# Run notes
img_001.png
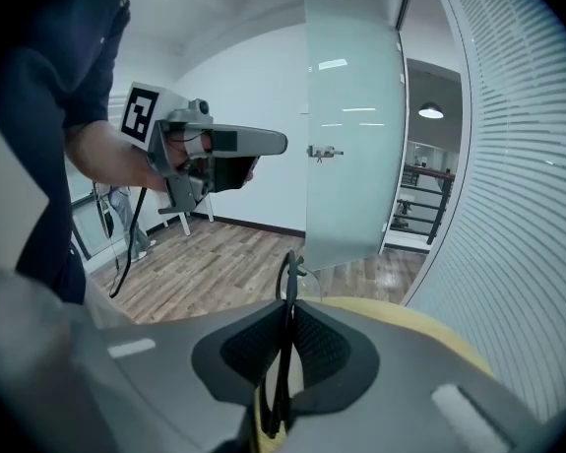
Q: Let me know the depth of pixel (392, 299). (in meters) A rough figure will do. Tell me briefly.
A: Pixel (392, 299) sits 1.0 meters from the camera.
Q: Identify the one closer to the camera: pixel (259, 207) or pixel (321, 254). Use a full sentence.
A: Of the two, pixel (259, 207) and pixel (321, 254), the one nearest the camera is pixel (321, 254).
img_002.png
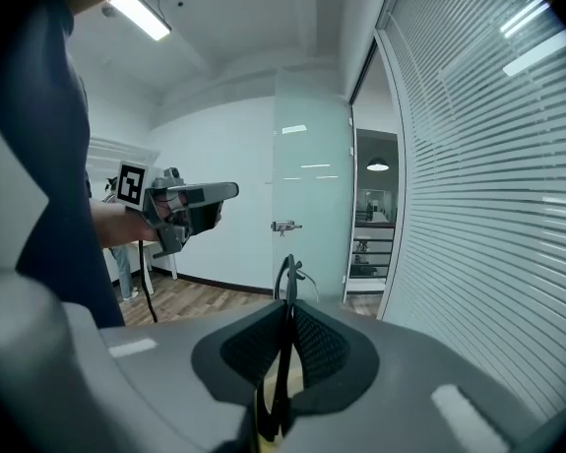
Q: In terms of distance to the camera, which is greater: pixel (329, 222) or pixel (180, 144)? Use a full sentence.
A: Between pixel (180, 144) and pixel (329, 222), the one that lies farther from the camera is pixel (180, 144).
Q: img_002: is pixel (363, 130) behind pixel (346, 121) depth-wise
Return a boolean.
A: true
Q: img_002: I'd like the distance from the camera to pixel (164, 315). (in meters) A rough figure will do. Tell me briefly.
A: The distance between the lens and pixel (164, 315) is 1.3 meters.
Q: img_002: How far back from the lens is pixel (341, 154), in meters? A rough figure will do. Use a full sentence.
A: The distance between the camera and pixel (341, 154) comes out to 1.3 meters.
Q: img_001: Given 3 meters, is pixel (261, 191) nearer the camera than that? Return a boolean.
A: true
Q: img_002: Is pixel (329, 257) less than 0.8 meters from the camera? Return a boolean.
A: false
